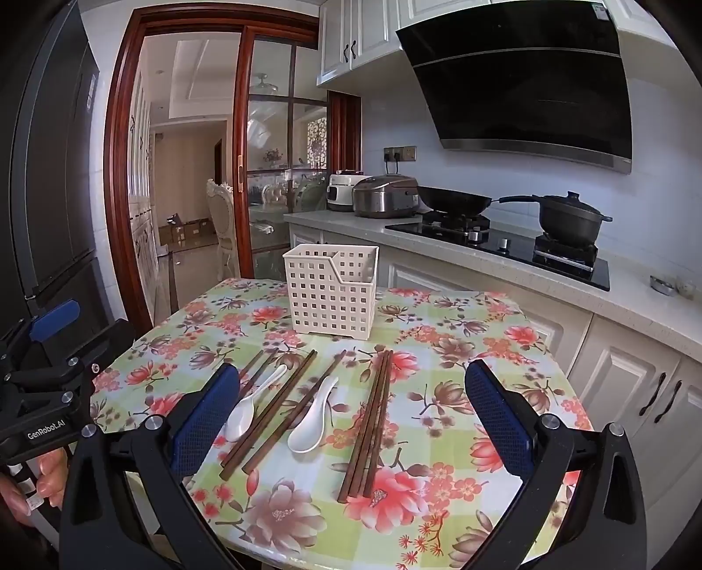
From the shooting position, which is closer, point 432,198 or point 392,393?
point 392,393

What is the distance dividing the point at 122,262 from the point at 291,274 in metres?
1.280

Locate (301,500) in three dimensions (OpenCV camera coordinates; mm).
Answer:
(-50, 203, 200)

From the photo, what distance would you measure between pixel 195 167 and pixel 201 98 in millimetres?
1782

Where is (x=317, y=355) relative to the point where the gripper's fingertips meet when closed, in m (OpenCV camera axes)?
(-0.058, 0.070, 0.298)

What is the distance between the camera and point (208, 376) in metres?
0.361

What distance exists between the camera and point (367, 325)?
1.493ft

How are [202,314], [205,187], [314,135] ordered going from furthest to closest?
[205,187] → [314,135] → [202,314]

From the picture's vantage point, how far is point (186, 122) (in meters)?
3.591

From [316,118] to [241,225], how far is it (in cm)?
90.4

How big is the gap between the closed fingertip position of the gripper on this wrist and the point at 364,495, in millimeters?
179

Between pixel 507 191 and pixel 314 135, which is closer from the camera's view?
pixel 507 191

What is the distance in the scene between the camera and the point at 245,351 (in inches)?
16.95

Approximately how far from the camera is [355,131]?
5.460 ft

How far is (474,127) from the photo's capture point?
0.934 meters

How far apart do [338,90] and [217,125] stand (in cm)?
437.5

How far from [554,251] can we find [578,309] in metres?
0.260

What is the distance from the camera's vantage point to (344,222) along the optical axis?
1.169m

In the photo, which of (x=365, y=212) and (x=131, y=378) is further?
(x=365, y=212)

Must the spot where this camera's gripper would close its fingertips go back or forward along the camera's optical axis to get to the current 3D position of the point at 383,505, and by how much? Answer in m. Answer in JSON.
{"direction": "forward", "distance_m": 0.067}

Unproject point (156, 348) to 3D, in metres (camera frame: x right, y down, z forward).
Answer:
(-0.379, 0.113, 0.413)

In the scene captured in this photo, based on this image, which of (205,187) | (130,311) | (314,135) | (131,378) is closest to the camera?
(131,378)

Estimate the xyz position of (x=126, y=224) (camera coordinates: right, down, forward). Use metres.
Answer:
(-1.229, -0.352, 1.051)

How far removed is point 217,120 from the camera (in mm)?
3887

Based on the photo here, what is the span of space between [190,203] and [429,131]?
5.457m

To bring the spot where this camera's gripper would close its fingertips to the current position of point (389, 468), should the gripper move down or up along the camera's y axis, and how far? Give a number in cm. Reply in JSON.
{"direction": "down", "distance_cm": 15.1}

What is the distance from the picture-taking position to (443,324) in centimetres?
51.7
